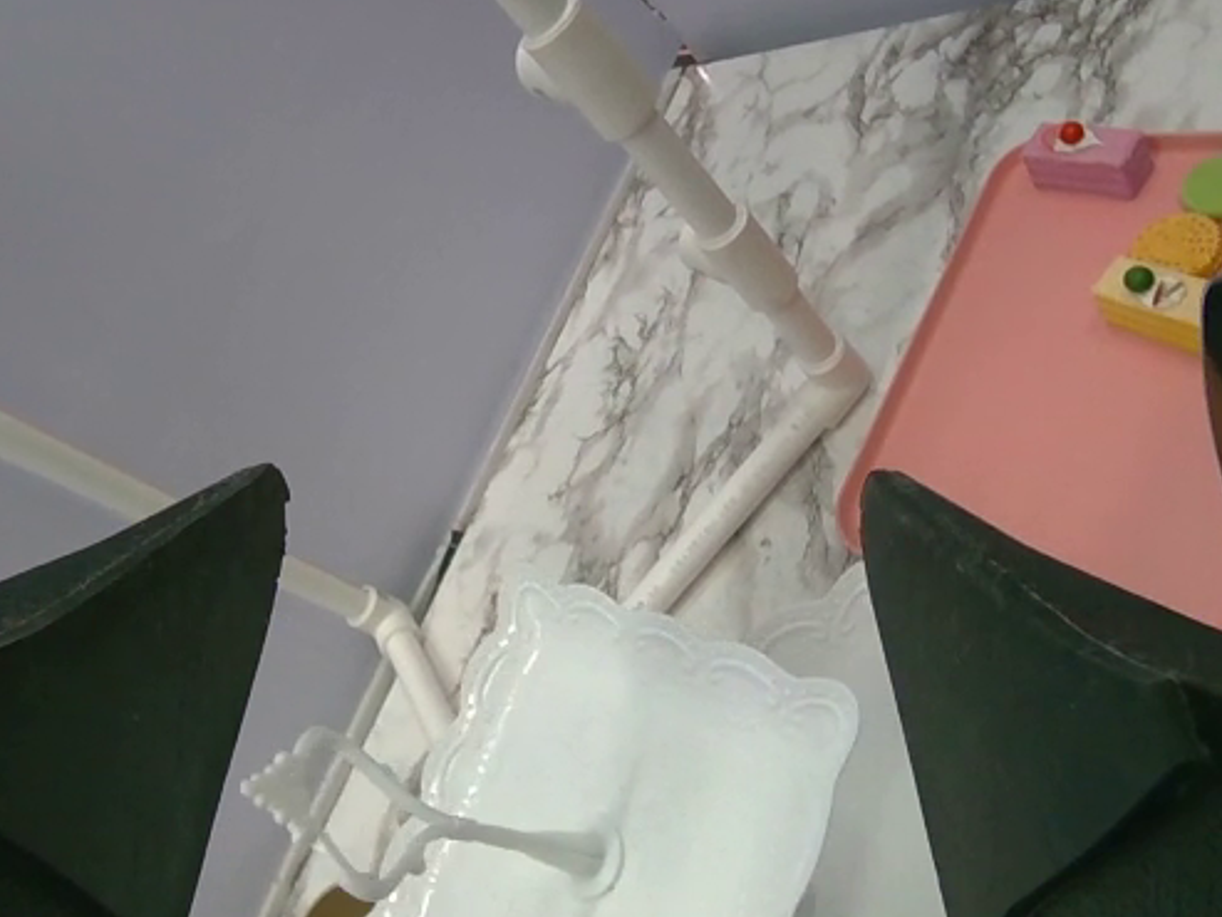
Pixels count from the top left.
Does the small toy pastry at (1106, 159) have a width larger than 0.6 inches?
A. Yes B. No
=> A
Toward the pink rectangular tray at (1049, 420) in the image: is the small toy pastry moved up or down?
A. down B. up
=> A
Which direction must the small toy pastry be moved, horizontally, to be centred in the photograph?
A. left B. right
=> A
